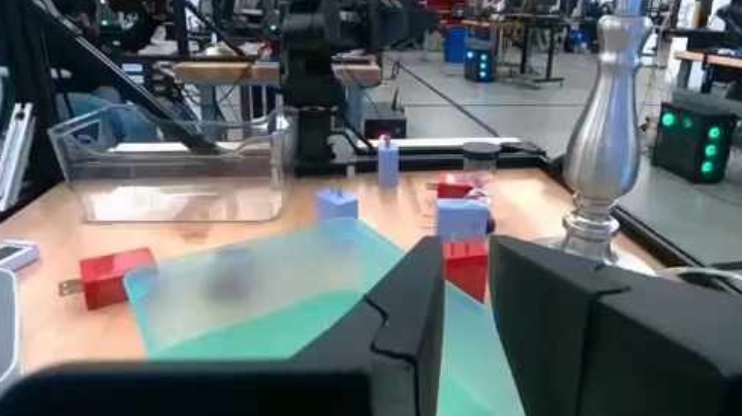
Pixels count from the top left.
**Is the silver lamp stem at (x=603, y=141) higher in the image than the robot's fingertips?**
yes

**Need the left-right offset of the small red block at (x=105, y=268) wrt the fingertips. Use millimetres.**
287 millimetres left

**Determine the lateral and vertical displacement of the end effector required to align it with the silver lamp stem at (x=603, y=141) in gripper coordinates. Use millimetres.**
128 millimetres right and 55 millimetres down

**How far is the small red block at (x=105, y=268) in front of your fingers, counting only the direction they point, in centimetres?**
26.8 centimetres

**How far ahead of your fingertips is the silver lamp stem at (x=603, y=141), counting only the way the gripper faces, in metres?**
0.275 metres

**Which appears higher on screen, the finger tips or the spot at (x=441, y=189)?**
the spot at (x=441, y=189)

